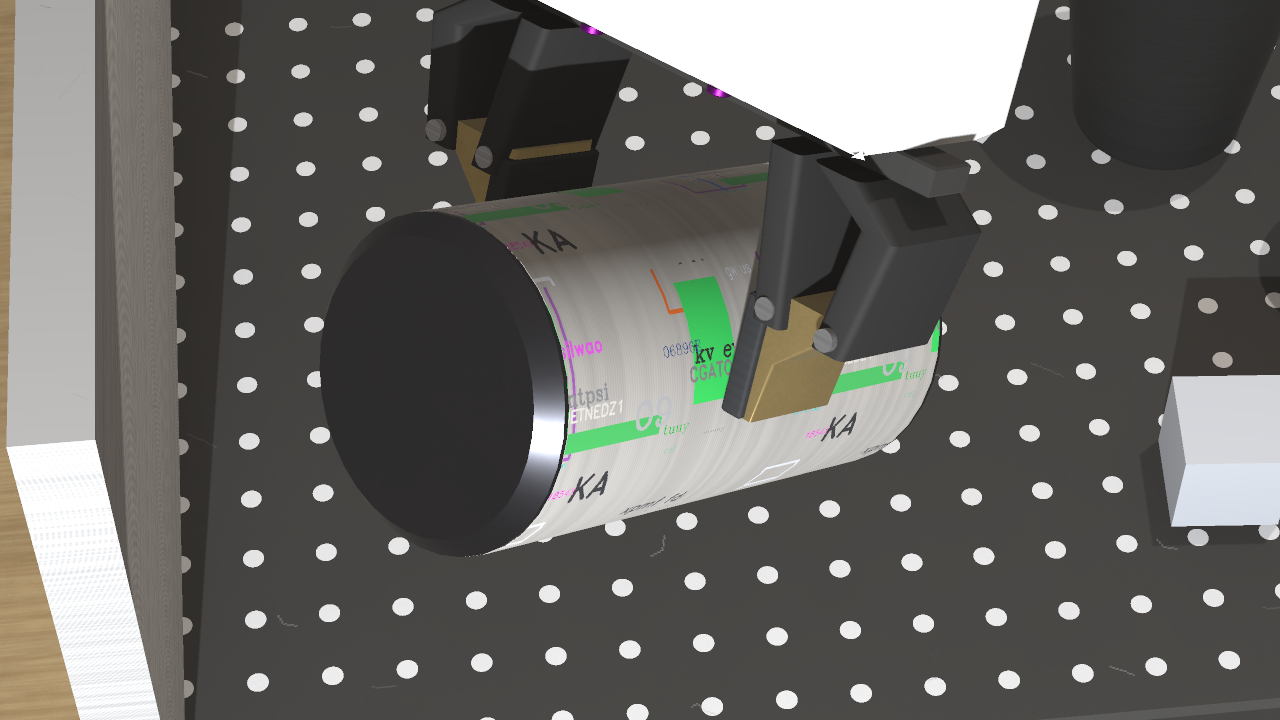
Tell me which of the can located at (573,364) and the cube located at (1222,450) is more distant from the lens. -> The cube
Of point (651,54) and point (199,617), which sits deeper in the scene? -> Point (199,617)
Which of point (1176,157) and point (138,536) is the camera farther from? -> Point (1176,157)
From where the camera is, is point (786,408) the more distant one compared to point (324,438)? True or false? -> False
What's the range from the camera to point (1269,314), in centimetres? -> 97 centimeters
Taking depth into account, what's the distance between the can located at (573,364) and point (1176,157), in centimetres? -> 47 centimeters
